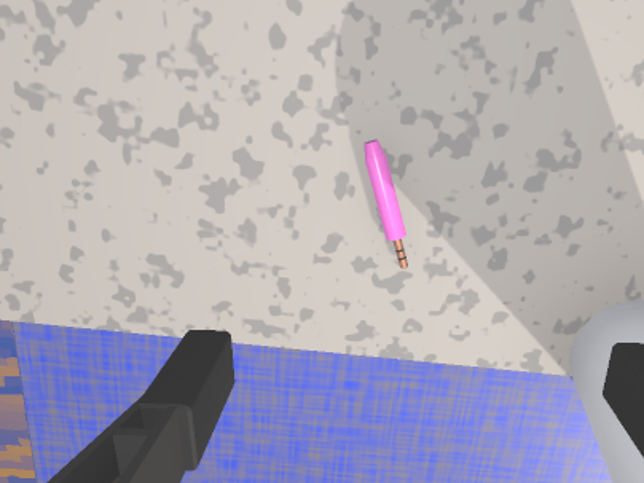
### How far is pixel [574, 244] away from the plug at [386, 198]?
82mm.

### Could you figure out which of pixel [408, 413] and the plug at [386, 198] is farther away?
Pixel [408, 413].

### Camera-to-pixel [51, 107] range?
209mm.

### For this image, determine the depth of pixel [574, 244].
208mm.

